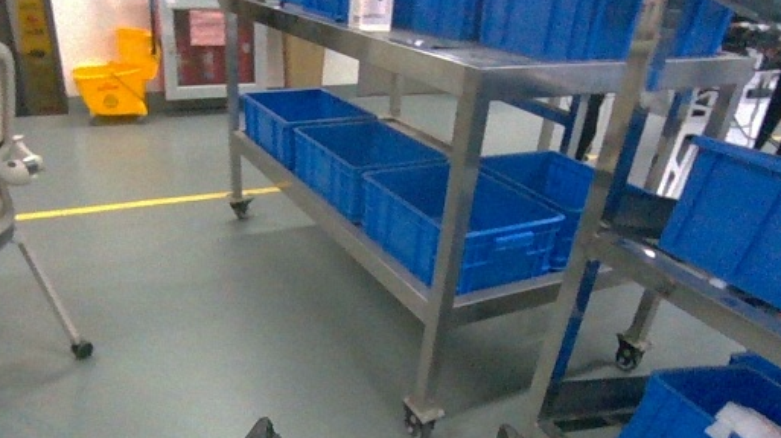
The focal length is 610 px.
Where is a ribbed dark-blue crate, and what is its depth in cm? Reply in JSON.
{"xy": [271, 120], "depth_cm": 213.7}
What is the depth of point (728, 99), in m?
1.409
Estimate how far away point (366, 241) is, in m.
1.635
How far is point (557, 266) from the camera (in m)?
1.510
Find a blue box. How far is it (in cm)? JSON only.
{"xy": [734, 227], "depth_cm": 86.6}
